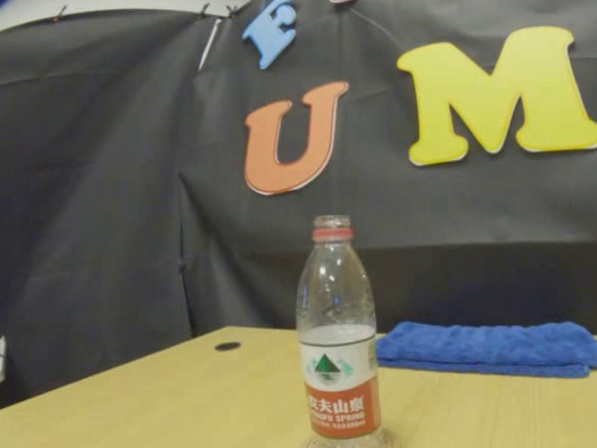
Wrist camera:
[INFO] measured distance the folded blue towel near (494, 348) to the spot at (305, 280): 37.5 cm.
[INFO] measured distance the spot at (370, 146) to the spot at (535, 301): 49.1 cm.
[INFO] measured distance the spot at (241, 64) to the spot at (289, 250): 79.7 cm.
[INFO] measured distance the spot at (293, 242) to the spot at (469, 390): 57.1 cm.
